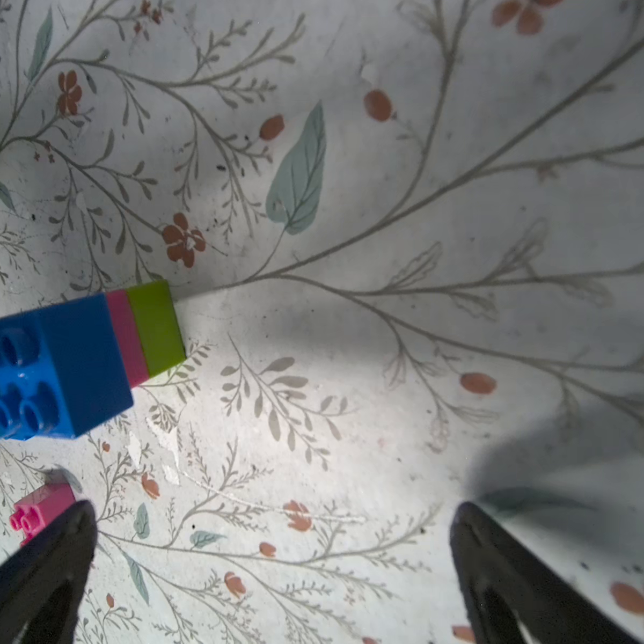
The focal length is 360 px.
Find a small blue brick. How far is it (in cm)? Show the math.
Location: (26, 374)
Edge pixels: (3, 318), (32, 435)
Apparent span = sqrt((32 - 3)^2 + (435 - 318)^2) = 121 px
True span ≈ 3.1 cm
Distance = focal length * true span / apparent span = 360 * 3.1 / 121 = 9.2 cm
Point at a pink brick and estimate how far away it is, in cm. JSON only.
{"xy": [126, 334], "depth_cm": 11.9}
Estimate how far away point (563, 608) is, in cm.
6.1
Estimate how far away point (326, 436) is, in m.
0.122
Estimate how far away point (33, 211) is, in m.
0.174
